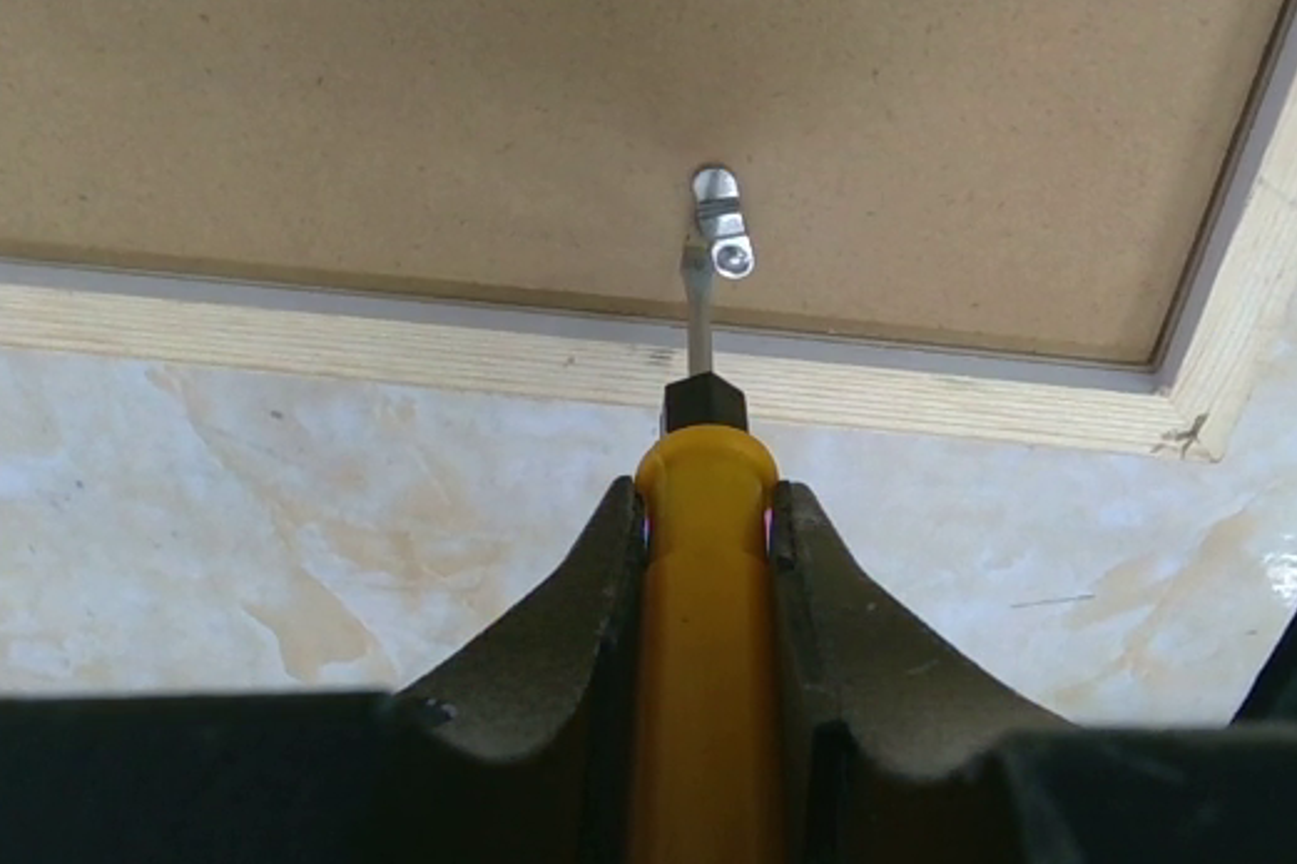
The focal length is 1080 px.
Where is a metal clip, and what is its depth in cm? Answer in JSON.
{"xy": [718, 207], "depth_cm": 19.1}
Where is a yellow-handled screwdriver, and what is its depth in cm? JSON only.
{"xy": [710, 807], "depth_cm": 9.4}
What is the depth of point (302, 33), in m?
0.181
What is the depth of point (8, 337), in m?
0.206
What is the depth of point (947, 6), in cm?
17.3
